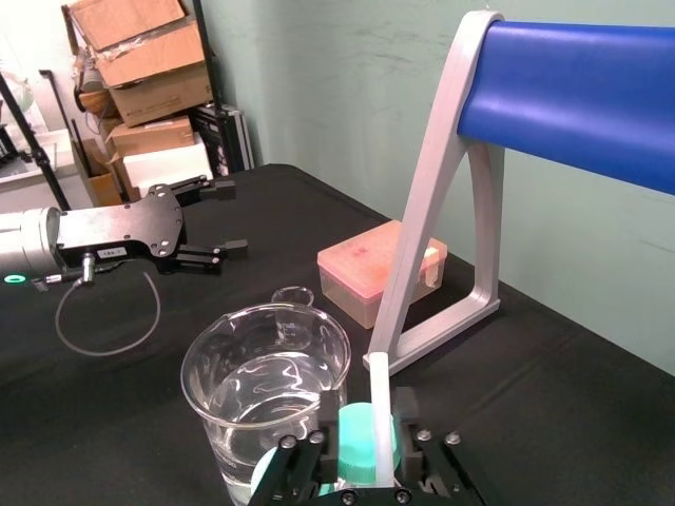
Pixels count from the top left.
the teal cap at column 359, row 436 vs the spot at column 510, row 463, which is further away The spot at column 510, row 463.
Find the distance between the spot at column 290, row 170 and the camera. 78.2 cm.
